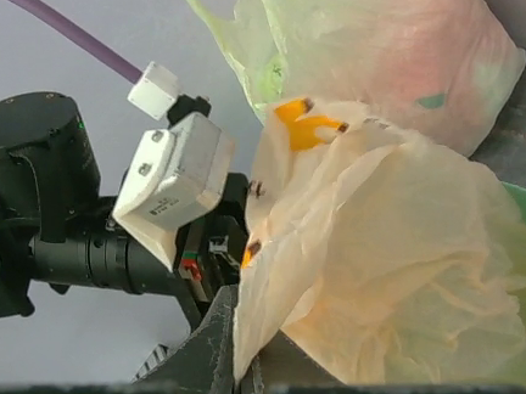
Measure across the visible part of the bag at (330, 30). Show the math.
Real size: about 40.3 cm
Edges: (192, 6), (524, 64)
Size in pixels = sqrt((524 - 192)^2 + (64 - 6)^2) = 337 px
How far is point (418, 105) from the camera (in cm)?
52.0
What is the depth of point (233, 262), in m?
0.25
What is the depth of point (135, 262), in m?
0.28
